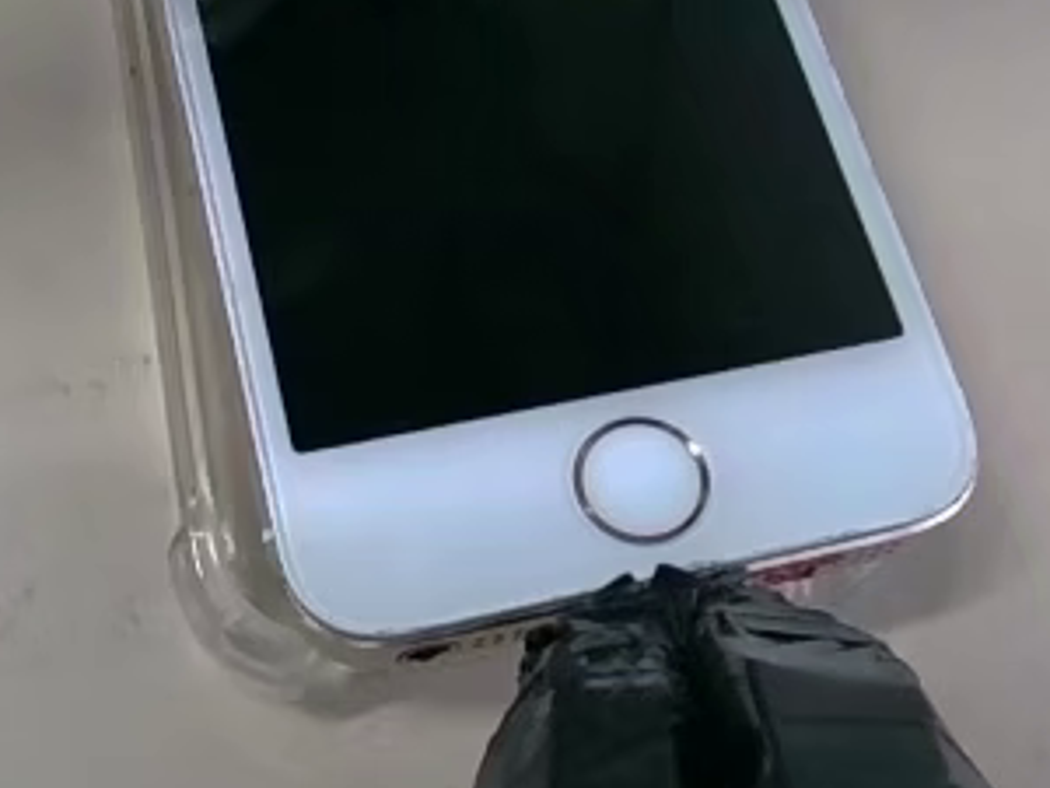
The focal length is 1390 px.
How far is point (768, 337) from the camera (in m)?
0.11
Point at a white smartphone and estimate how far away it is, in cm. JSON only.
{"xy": [453, 383], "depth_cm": 10.6}
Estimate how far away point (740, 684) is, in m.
0.08
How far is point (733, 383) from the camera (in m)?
0.11
